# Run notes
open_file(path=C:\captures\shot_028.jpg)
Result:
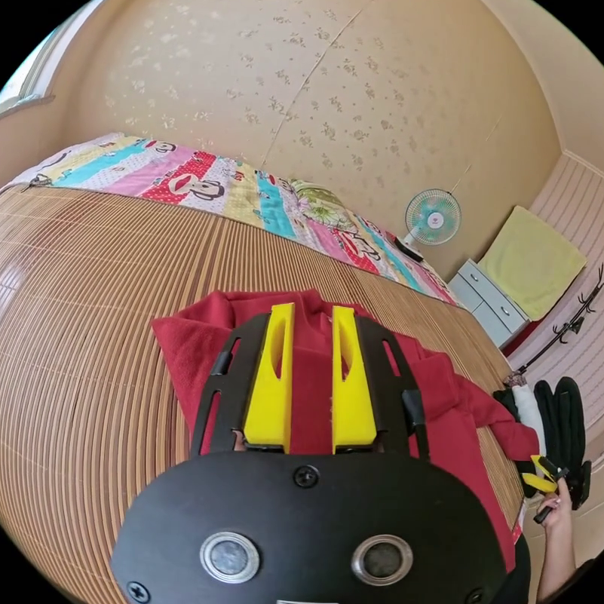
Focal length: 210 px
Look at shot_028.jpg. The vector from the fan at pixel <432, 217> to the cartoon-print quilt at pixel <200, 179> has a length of 1.457 meters.
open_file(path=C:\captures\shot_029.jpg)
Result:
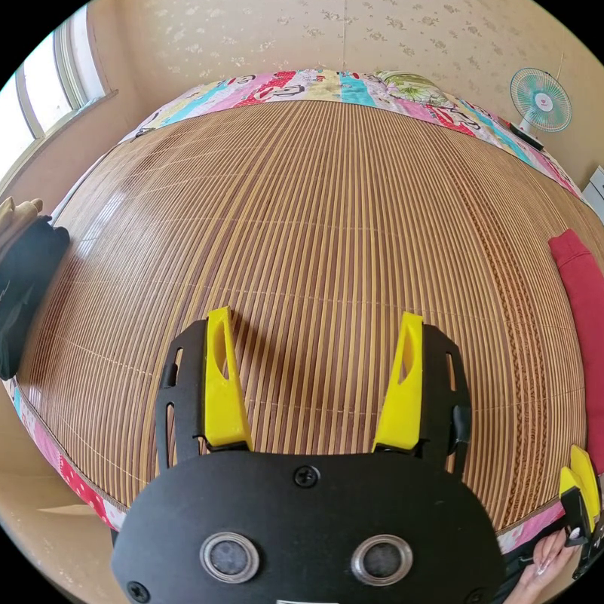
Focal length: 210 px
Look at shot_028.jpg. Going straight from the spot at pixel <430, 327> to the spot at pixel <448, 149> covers 1.587 meters.
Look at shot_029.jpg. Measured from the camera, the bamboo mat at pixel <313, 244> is 0.231 meters away.
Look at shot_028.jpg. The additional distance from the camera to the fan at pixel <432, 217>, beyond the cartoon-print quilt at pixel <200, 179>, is 0.555 meters.
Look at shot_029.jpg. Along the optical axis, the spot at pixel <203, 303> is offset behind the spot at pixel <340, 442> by 0.065 meters.
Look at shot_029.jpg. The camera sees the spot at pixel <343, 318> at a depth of 0.190 meters.
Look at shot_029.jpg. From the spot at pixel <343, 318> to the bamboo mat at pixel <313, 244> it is 0.092 meters.
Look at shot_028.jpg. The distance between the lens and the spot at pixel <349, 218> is 1.103 meters.
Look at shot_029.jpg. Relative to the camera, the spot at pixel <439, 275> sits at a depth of 0.206 meters.
